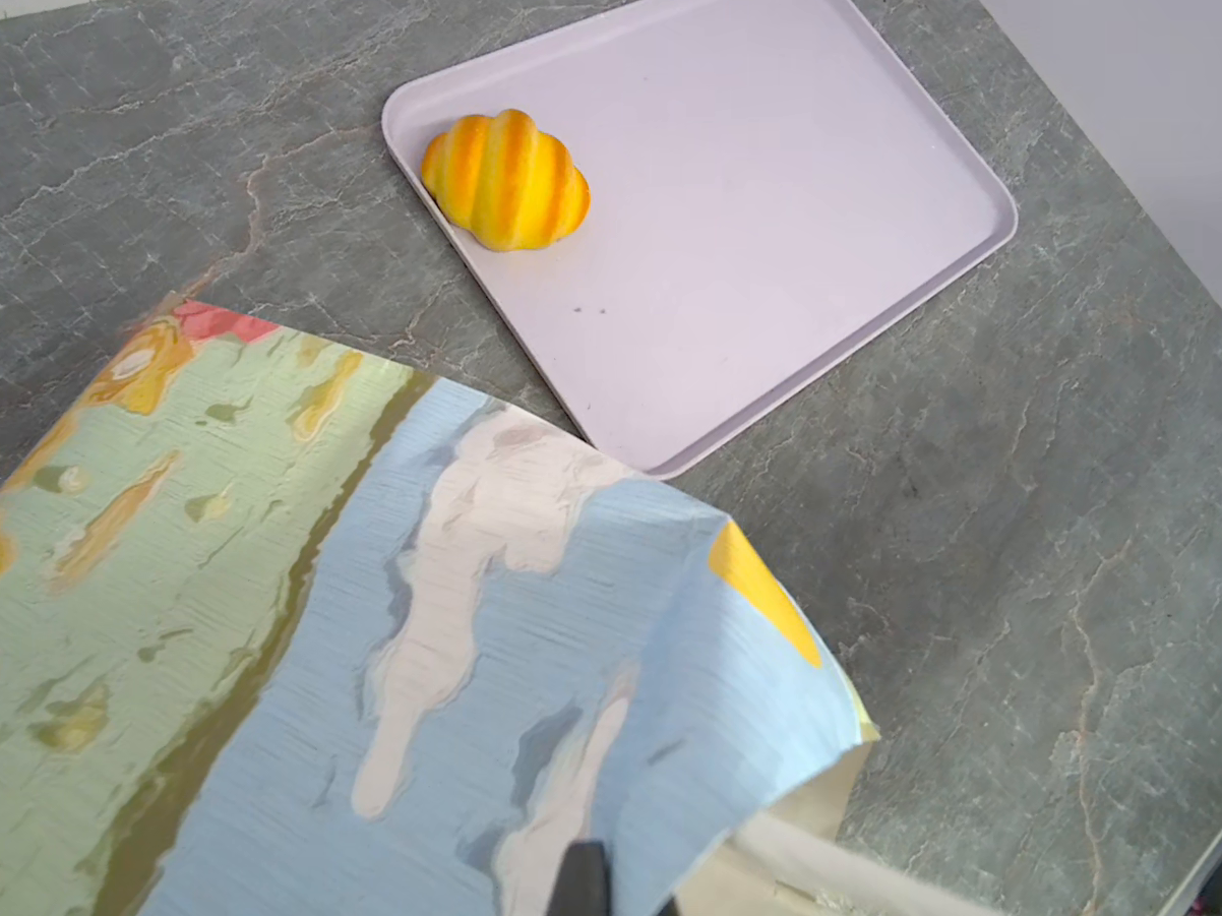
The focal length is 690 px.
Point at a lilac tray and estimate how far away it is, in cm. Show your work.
Position in the image: (798, 198)
Opposite edges: (589, 18), (833, 365)
Apparent size = √((833 - 589)² + (365 - 18)²) = 424 px
Real size ≈ 27.3 cm
Distance = focal length · real size / apparent size = 690 · 27.3 / 424 = 44.4 cm
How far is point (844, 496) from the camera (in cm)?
40.3
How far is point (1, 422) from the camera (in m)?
0.311
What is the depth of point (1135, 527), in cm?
44.9
